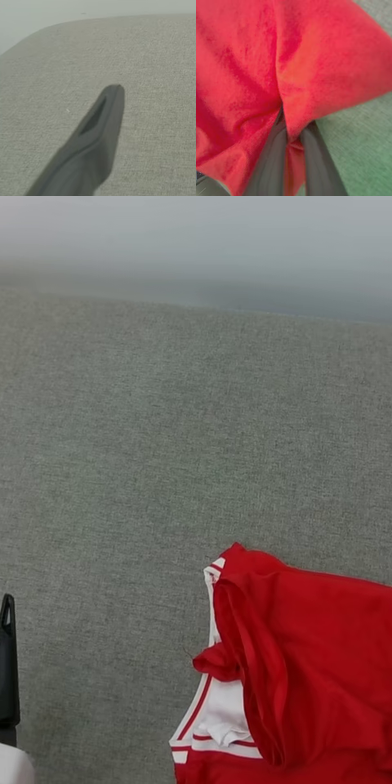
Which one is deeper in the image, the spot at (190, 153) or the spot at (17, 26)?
the spot at (17, 26)
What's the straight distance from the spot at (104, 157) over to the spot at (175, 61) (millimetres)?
roughly 267 millimetres
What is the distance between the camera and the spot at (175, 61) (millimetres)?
roughly 335 millimetres
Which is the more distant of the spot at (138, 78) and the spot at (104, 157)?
the spot at (138, 78)
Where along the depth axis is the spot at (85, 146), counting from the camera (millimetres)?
roughly 83 millimetres
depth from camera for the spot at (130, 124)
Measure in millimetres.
roughly 273 millimetres
